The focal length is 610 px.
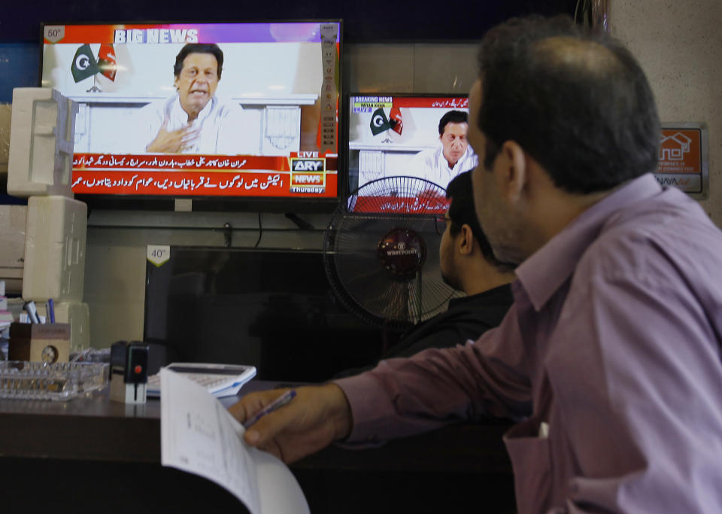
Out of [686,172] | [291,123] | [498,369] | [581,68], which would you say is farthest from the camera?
[291,123]

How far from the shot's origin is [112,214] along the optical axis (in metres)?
3.13

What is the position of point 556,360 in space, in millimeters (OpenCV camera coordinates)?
(185, 98, 573)

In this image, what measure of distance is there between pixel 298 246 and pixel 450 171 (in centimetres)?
85

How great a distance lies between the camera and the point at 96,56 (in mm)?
2951

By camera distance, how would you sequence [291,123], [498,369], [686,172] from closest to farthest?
[498,369] < [686,172] < [291,123]

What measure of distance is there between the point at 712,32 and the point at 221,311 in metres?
1.86

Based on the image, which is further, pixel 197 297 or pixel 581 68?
pixel 197 297

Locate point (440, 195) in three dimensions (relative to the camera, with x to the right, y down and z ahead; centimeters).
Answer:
(26, -20, 202)

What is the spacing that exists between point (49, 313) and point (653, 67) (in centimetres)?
191

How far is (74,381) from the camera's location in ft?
3.55

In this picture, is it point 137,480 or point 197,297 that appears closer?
point 137,480

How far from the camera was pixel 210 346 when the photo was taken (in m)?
2.17

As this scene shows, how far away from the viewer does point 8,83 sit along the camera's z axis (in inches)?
125

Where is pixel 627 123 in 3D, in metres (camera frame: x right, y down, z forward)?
(0.30, -0.15, 0.69)

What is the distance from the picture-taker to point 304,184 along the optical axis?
2861 millimetres

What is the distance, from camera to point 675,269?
53cm

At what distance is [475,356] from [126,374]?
0.59 meters

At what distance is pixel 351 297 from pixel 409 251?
0.72 ft

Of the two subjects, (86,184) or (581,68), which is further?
(86,184)

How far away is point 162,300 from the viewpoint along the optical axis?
2.21 metres

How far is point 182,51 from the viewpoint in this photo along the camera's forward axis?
9.61ft

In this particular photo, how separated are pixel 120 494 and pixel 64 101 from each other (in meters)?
1.95
